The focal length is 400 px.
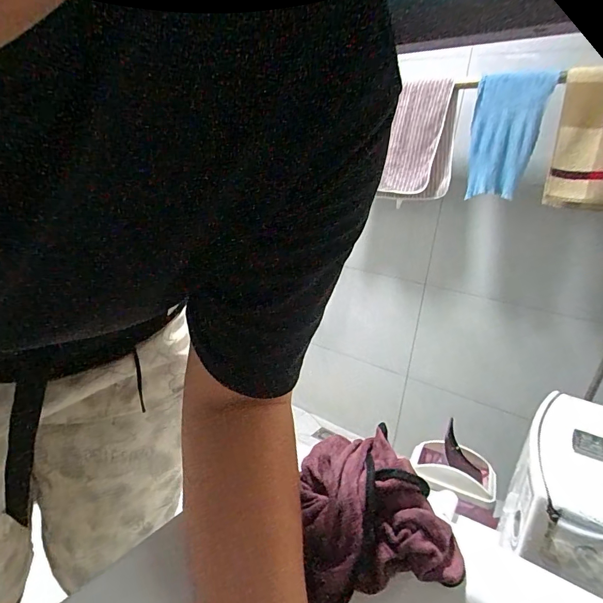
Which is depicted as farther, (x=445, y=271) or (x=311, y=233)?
(x=445, y=271)

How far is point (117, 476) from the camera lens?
49.8 centimetres

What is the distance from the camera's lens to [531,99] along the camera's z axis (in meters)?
1.052

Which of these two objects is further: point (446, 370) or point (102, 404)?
point (446, 370)

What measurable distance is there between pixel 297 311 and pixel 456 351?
130.8cm

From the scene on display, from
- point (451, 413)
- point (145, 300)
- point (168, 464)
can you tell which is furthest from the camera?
point (451, 413)

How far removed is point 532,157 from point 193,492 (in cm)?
117.2

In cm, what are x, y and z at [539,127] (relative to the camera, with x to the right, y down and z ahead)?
(62.4, -45.7, 106.0)

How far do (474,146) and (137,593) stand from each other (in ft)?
4.169

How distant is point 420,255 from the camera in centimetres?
155.1

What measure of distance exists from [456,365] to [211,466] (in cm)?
135.6

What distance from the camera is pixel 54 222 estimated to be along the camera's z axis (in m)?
0.452

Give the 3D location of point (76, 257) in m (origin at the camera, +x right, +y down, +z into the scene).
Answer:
(-0.256, -0.050, 0.460)

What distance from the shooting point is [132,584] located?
28.5 cm

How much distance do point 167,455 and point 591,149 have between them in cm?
116.8

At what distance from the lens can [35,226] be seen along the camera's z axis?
448 millimetres

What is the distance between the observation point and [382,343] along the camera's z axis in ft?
5.532

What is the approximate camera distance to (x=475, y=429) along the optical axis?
127.9 cm

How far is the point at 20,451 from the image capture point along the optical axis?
423 mm

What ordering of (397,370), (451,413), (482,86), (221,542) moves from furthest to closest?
(397,370) > (451,413) > (482,86) > (221,542)

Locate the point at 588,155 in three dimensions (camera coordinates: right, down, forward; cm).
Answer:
(71.9, -36.5, 101.2)

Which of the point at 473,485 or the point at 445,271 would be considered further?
the point at 445,271

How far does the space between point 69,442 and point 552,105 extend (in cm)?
126.6
